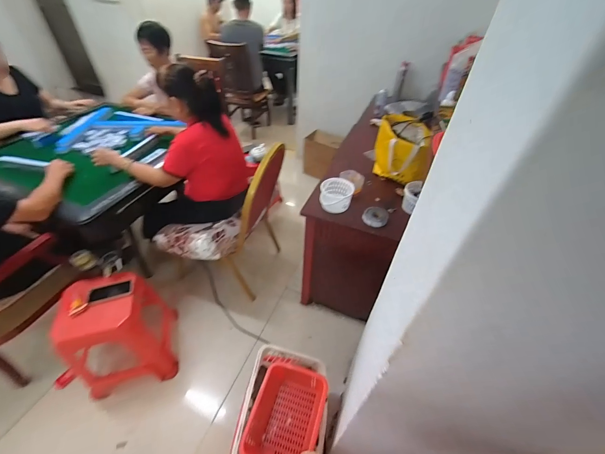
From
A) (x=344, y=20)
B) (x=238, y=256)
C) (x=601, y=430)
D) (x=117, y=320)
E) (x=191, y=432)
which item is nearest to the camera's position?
(x=601, y=430)

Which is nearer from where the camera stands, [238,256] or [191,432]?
[191,432]

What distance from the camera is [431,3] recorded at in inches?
68.96

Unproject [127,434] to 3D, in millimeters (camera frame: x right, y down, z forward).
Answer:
(-781, 925, 1237)

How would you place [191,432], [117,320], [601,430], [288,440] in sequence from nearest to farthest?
[601,430], [288,440], [117,320], [191,432]

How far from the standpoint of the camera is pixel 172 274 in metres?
1.836

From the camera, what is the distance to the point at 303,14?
222.2cm

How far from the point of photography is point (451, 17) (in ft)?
5.531

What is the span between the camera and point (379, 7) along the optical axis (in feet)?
6.499

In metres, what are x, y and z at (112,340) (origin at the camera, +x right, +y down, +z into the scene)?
(-0.779, 0.466, 1.140)

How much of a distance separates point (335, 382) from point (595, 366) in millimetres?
1304

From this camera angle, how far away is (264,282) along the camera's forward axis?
180.2cm

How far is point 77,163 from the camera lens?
1.413m

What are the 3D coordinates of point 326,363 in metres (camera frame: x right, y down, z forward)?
(0.131, 0.738, 1.508)

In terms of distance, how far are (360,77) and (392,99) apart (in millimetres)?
427

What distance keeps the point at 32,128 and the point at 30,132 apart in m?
0.027

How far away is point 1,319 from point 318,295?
4.819 ft

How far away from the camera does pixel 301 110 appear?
2603 millimetres

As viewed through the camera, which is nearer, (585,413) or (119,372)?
(585,413)

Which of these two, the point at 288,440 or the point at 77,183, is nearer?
the point at 288,440

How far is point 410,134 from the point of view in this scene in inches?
53.80

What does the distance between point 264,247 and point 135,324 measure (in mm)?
876

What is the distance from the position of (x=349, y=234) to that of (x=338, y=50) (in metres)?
1.810
